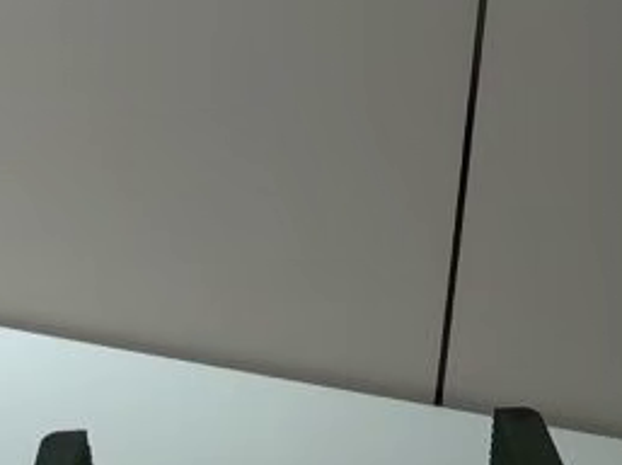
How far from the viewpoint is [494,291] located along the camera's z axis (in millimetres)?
549

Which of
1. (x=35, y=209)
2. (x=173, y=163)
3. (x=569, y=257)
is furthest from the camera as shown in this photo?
(x=35, y=209)

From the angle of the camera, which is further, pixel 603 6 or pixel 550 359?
pixel 550 359

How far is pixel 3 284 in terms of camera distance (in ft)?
2.079

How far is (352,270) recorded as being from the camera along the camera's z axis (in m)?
0.567

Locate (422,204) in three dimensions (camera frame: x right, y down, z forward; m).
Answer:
(0.062, -0.016, 0.538)

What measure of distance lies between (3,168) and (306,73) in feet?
0.699

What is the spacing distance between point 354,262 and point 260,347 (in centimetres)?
9.0

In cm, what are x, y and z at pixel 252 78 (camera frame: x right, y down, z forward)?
(-3.3, -8.6, 53.2)

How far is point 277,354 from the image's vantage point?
0.604 meters

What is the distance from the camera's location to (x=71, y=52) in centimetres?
55.3

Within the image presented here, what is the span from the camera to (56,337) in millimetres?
622

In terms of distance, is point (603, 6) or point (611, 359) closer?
point (603, 6)

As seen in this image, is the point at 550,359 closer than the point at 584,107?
No

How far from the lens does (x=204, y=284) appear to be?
0.598 meters

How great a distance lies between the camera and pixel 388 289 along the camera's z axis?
0.567 metres

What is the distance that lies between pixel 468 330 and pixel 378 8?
194 mm

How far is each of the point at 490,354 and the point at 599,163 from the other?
0.133m

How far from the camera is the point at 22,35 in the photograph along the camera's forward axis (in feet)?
1.824

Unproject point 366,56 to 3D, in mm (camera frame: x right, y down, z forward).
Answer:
(29, -94, 511)

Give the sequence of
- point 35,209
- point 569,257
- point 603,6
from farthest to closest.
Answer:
point 35,209 → point 569,257 → point 603,6

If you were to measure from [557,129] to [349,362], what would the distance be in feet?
0.633

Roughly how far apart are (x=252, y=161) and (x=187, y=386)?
0.143 meters
